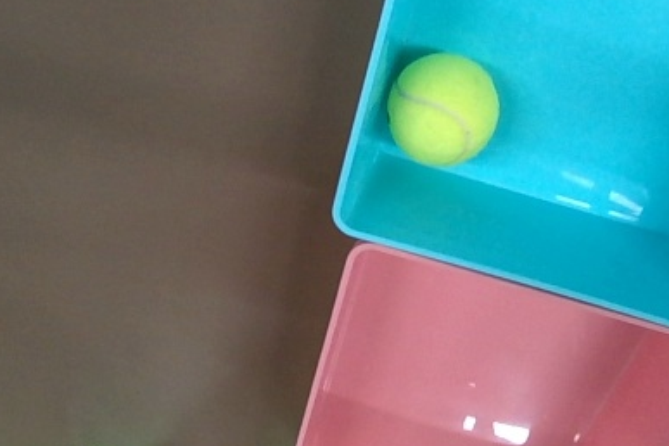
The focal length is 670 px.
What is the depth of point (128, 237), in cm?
52.2
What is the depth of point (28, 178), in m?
0.51
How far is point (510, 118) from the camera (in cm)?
43.5
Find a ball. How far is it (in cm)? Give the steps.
Pixel: (445, 106)
Endpoints: (443, 54), (443, 165)
Size in the image = 165 - 54 = 111 px
True size: about 6.3 cm
Depth = focal length * true size / size in the image = 670 * 6.3 / 111 = 38.0 cm
